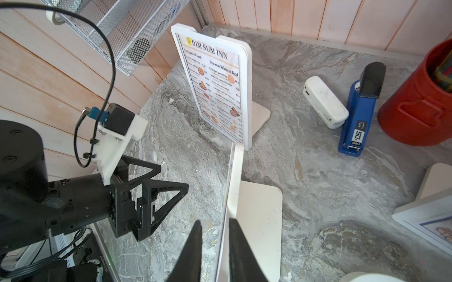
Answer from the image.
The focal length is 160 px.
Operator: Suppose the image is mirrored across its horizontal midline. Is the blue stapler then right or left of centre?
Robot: Right
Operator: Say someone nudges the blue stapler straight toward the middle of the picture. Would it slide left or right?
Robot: Left
